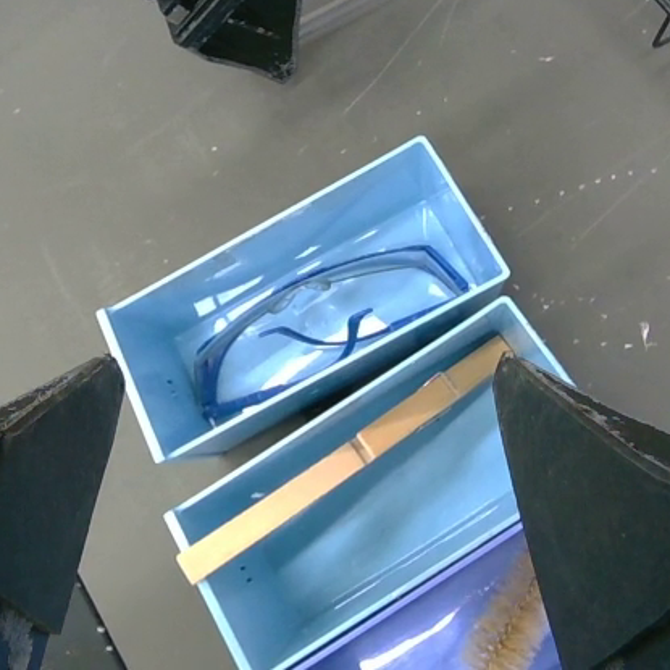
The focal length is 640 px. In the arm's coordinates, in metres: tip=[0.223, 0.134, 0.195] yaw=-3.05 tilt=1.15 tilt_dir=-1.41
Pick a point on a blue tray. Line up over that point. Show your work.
Blue tray: pixel (404, 520)
Going straight down, the gripper lands at: (355, 412)
Gap right in the picture ≈ 0.018 m
Gap up in the picture ≈ -0.047 m
Picture right, in the arm's axes = (cos(yaw), sin(yaw)) = (cos(-3.05), sin(-3.05)) = (-0.996, -0.091)
Picture up, in the arm's axes = (-sin(yaw), cos(yaw)) = (0.091, -0.996)
Move = gap right * picture right + gap up * picture up = 0.018 * (-0.996, -0.091) + (-0.047) * (0.091, -0.996) = (-0.022, 0.045) m
Target = tip + move = (0.223, 0.134) + (-0.022, 0.045) = (0.201, 0.179) m
Length of the move = sqrt((-0.022)^2 + 0.045^2) = 0.050 m
Lined up already (within 0.02 m)? 0.050 >= 0.02, so no
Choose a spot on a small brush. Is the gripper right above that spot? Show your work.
Small brush: pixel (510, 630)
Going straight down, the gripper lands at: (355, 412)
Gap right in the picture ≈ 0.060 m
Gap up in the picture ≈ -0.085 m
Picture right, in the arm's axes = (cos(yaw), sin(yaw)) = (cos(-3.05), sin(-3.05)) = (-0.996, -0.091)
Picture up, in the arm's axes = (-sin(yaw), cos(yaw)) = (0.091, -0.996)
Move = gap right * picture right + gap up * picture up = 0.060 * (-0.996, -0.091) + (-0.085) * (0.091, -0.996) = (-0.067, 0.079) m
Target = tip + move = (0.223, 0.134) + (-0.067, 0.079) = (0.156, 0.213) m
Length of the move = sqrt((-0.067)^2 + 0.079^2) = 0.104 m
Lined up (within 0.02 m)? 0.104 >= 0.02, so no
